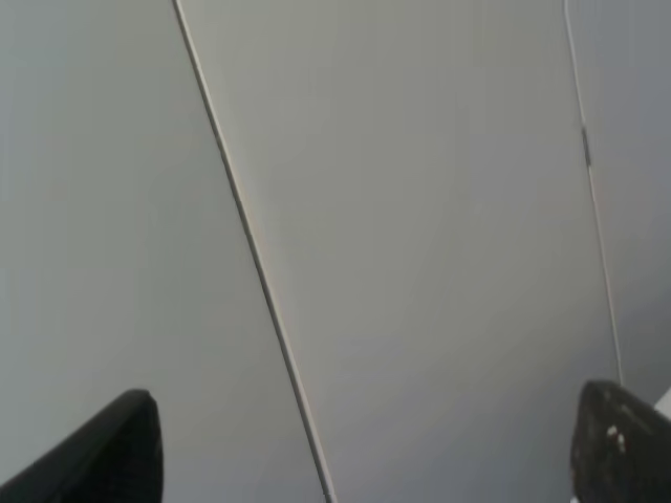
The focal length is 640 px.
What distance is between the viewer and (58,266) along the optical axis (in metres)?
0.387

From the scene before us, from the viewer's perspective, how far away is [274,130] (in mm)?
451

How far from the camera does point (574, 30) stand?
0.599 m

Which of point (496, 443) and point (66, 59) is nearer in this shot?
point (66, 59)

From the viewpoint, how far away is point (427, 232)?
0.542 m

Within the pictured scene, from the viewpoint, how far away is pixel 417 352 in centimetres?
55.6

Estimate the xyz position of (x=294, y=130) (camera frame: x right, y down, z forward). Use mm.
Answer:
(-29, -85, 460)

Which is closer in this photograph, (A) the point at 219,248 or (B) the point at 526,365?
(A) the point at 219,248

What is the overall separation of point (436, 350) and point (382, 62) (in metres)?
0.252

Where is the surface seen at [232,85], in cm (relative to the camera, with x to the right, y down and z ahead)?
(-6.9, -10.9, 43.0)

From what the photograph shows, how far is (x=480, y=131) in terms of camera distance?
55.8 centimetres

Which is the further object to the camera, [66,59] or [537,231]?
[537,231]

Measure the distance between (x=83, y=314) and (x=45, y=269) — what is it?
1.42 inches

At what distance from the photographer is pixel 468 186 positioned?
560mm

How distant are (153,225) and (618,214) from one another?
0.488 metres

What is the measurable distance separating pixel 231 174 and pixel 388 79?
0.150 metres

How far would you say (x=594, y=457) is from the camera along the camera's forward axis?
9.7 centimetres

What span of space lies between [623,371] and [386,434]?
0.327 m

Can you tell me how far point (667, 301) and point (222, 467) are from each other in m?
0.556

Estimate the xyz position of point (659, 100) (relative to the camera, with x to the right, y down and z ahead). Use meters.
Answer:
(0.345, -0.157, 0.683)

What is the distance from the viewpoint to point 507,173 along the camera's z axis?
1.918 feet
